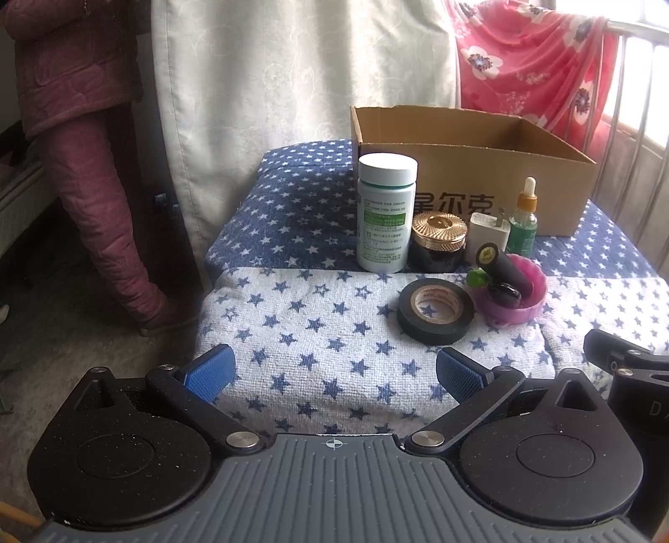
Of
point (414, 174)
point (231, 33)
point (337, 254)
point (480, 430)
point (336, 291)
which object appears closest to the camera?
point (480, 430)

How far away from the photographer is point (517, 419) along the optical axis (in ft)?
0.21

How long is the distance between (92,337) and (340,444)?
1179 mm

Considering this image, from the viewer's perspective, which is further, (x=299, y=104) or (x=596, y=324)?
(x=299, y=104)

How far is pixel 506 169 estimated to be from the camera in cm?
27.1

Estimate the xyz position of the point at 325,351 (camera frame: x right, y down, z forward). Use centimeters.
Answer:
(-0.9, 5.6, 22.9)

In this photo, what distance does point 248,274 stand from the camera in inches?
11.63

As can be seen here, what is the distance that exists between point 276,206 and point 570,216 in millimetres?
384

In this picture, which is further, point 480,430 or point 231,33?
point 231,33

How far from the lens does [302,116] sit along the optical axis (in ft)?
2.24

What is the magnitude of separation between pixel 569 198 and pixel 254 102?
0.64 meters

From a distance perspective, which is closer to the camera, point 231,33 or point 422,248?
point 422,248

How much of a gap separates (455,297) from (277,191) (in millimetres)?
301

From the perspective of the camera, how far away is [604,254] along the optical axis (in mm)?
308

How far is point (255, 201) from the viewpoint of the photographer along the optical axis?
439 millimetres

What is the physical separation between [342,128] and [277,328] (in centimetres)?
91.4

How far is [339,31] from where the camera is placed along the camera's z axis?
2.484 ft

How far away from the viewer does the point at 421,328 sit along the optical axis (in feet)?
0.74

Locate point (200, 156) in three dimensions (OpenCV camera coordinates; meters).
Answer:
(-0.332, -0.291, 0.677)

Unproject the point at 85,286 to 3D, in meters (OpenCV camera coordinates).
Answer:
(-1.088, 0.049, 1.036)

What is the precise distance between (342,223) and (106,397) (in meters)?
0.32

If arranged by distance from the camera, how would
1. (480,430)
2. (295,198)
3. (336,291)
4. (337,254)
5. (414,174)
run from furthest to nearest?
1. (295,198)
2. (337,254)
3. (336,291)
4. (414,174)
5. (480,430)

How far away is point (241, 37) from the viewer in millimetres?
517
